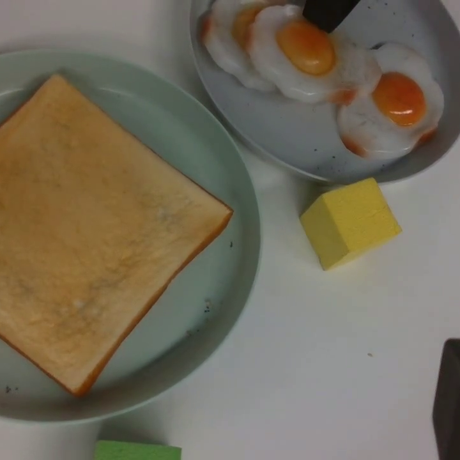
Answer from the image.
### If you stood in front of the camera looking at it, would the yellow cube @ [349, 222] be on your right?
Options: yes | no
no

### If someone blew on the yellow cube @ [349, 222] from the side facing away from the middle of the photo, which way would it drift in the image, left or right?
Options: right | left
left

